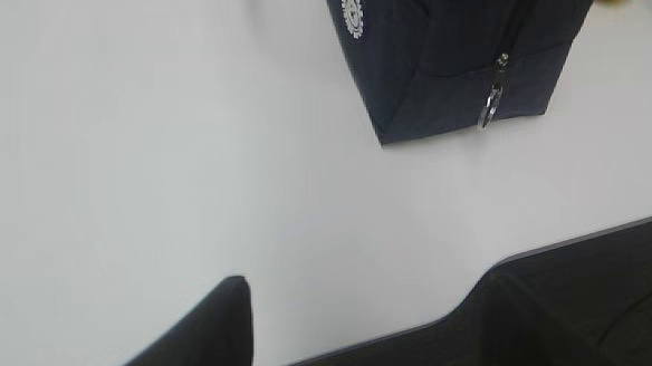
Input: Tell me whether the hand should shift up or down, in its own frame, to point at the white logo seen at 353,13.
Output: up
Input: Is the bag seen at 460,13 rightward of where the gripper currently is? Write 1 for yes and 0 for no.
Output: 1
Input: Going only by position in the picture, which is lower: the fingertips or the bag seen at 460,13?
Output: the fingertips
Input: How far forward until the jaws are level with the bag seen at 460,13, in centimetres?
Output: 15.8 centimetres
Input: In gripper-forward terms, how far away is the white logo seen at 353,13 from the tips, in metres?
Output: 0.244 metres
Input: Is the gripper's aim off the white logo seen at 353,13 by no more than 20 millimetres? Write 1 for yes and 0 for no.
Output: 0
